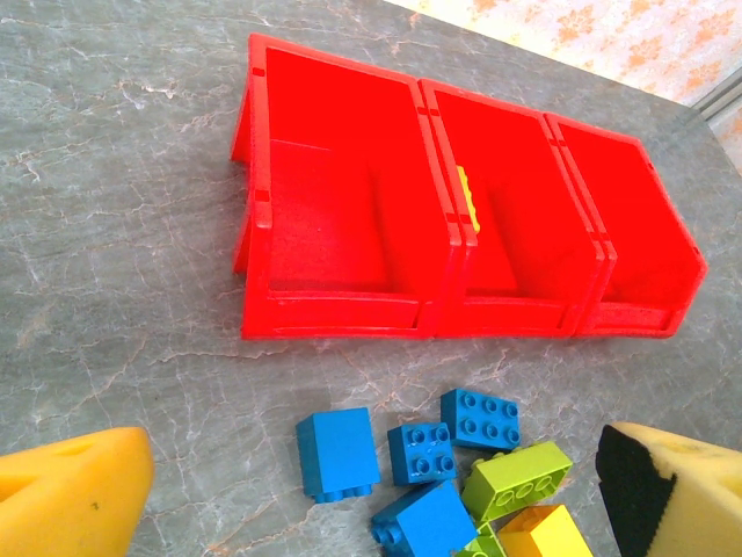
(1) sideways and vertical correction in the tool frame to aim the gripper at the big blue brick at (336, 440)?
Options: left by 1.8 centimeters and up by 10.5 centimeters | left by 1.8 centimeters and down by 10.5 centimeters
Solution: left by 1.8 centimeters and down by 10.5 centimeters
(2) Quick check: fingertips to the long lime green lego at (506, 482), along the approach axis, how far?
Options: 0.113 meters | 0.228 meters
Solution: 0.113 meters
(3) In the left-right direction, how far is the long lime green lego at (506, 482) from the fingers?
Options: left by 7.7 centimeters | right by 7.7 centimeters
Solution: right by 7.7 centimeters
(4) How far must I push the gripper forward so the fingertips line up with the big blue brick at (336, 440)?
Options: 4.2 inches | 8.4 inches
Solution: 4.2 inches
